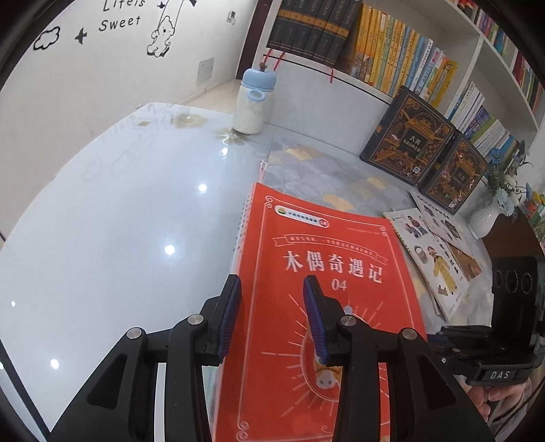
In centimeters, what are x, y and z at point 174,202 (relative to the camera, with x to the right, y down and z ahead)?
(-12.1, -3.2, 24.2)

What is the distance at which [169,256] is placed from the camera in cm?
19.6

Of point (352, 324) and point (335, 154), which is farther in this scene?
point (335, 154)

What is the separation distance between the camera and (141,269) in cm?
17.7

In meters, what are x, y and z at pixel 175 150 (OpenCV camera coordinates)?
(-0.161, -0.131, 0.314)

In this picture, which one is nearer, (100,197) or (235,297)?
(235,297)

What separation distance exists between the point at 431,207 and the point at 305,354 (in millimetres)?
550

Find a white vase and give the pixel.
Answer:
(485, 218)

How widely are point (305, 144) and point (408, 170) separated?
0.31 m

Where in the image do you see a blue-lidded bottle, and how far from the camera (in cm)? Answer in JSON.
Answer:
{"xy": [254, 102], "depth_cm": 33.9}

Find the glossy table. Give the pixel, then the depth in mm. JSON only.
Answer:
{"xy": [119, 221], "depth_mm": 202}

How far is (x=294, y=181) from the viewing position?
1.070 ft

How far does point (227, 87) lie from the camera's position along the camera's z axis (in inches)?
118.01

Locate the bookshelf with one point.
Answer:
[392, 51]

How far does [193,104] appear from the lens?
2237mm

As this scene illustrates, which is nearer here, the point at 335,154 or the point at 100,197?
the point at 100,197

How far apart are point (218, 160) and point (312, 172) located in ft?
0.55

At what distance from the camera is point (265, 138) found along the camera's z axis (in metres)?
0.41

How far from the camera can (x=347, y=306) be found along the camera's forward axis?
14.5 centimetres

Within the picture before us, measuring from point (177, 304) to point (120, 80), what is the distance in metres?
1.72

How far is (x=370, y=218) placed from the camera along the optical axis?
21.9 centimetres

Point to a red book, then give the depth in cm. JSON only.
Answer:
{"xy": [363, 297], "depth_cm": 15.1}
